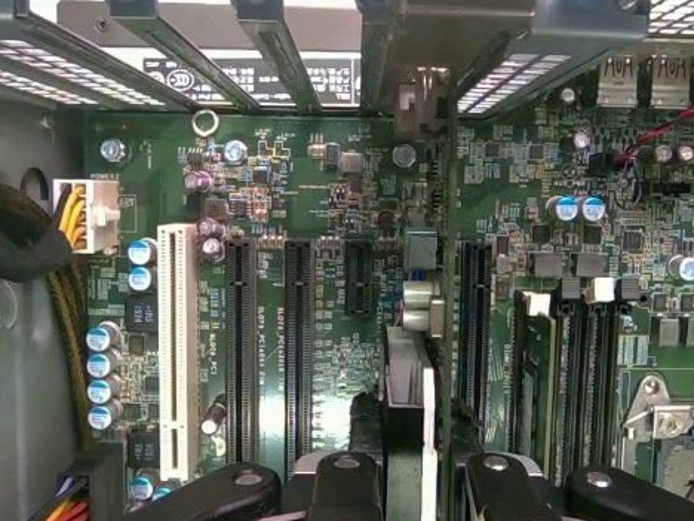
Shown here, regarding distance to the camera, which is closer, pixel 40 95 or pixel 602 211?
pixel 40 95

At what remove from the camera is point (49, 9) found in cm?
9.8

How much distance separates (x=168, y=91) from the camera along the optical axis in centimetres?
16.7

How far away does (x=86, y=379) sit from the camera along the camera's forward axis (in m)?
0.21

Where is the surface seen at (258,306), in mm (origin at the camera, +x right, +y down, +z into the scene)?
(-31, 16, 208)

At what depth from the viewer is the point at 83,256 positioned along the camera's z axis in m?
0.20

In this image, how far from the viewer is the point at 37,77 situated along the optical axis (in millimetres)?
144

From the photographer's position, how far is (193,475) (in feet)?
0.70

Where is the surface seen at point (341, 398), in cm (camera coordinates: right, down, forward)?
(-0.2, 4.9, 21.1)

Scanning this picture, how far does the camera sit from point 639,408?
0.21m

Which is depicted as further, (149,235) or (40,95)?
(149,235)

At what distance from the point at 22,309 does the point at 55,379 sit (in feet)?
0.10

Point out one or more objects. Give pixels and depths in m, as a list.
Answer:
- green motherboard (355, 245): 0.202 m
- gpu (408, 446): 0.134 m

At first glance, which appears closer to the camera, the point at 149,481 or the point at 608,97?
the point at 608,97

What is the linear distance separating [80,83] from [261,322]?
0.10 meters

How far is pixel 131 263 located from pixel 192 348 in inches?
1.41

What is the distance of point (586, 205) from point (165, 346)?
151 mm

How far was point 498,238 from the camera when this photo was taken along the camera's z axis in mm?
204
